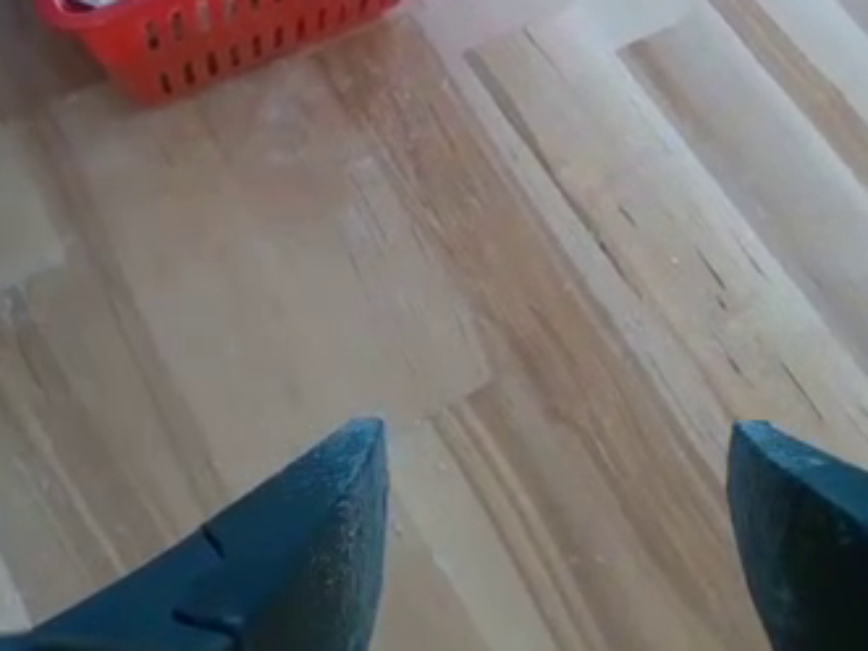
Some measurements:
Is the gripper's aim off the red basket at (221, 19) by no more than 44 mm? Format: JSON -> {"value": false}
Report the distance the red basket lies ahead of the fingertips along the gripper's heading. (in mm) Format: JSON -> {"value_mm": 145}
